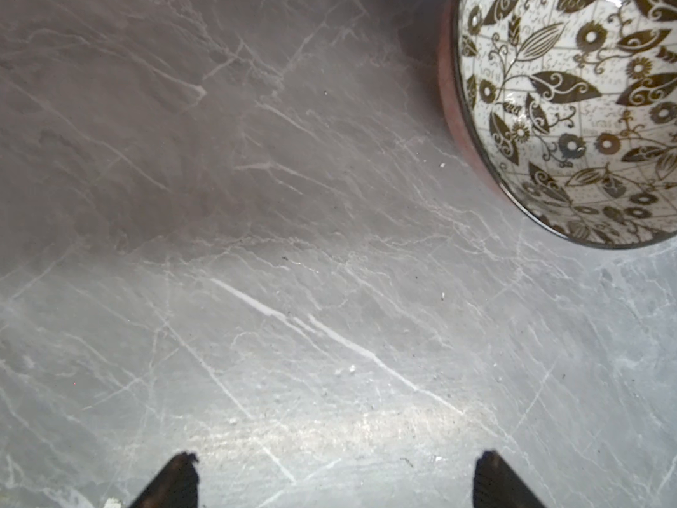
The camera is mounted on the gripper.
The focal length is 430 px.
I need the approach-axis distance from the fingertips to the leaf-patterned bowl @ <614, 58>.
Still 12.5 cm.

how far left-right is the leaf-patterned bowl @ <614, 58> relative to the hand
11.3 cm right, more or less.

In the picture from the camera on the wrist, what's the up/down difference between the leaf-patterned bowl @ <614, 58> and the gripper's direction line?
Should be 6.9 cm up.

